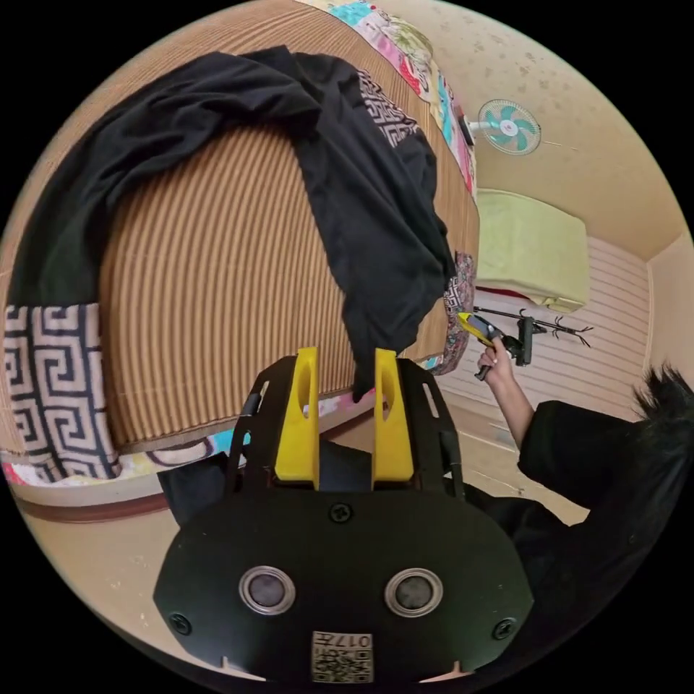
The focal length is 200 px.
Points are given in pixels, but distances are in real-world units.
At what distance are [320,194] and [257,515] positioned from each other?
1.026 feet

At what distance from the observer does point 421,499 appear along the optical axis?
48 mm

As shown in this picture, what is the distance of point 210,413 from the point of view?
18.2 cm

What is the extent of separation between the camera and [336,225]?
10.04 inches

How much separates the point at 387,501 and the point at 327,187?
0.325 meters

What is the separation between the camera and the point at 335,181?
0.226 meters

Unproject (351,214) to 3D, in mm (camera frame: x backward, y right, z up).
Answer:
(-265, 0, 208)

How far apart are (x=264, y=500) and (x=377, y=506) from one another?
0.033 metres

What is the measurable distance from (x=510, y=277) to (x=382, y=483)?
7.399 ft

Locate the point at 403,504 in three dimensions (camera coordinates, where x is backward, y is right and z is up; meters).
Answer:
(-0.047, 0.015, -0.043)

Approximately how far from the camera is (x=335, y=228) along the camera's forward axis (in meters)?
0.255

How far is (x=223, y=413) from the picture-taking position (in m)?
0.194

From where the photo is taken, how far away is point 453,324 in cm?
81.3

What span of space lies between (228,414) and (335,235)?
27.0cm

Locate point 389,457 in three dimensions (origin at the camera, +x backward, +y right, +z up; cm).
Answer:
(-6.7, 1.4, -3.8)

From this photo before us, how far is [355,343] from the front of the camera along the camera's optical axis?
338 millimetres

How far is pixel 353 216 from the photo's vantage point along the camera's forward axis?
0.268 metres
